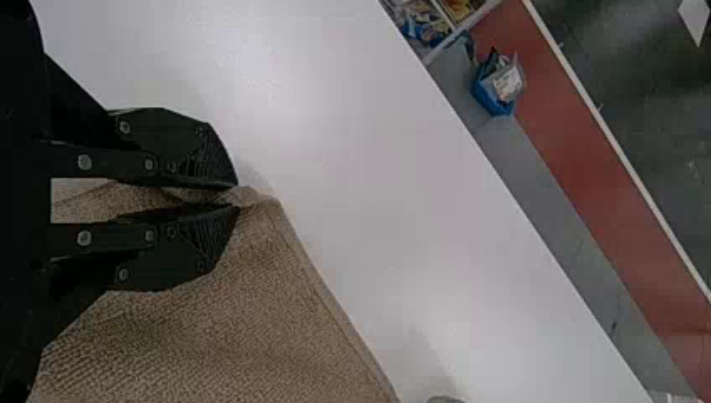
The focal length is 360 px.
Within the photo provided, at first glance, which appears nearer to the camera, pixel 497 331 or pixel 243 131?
pixel 243 131

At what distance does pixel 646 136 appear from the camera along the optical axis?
9.046 feet

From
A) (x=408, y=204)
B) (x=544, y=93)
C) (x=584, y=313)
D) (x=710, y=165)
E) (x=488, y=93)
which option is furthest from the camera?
(x=710, y=165)

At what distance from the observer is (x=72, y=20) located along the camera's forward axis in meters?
0.184

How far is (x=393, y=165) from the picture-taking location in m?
0.271

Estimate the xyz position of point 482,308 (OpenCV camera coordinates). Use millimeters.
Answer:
(98, 84, 280)

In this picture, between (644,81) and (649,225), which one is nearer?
(649,225)

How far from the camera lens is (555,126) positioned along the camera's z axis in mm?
2060

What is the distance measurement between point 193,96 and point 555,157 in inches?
83.76

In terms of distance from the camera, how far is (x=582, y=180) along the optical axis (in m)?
2.050

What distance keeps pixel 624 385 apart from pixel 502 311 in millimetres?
177

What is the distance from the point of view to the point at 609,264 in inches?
76.97

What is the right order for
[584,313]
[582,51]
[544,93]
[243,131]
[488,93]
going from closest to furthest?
[243,131]
[584,313]
[488,93]
[544,93]
[582,51]

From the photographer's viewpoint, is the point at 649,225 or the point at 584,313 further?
the point at 649,225

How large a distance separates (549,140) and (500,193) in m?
1.929

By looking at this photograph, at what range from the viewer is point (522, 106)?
192.8 cm

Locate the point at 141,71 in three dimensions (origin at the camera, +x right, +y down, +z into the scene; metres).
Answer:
(-0.116, -0.070, 0.195)

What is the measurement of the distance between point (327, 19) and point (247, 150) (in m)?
0.129

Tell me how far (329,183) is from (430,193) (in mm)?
87

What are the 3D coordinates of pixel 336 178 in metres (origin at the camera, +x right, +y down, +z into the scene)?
(-0.013, -0.014, 0.243)

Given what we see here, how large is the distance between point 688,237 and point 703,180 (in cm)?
92.4

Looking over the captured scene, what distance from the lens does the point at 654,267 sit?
2226 mm

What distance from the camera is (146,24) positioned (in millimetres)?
203
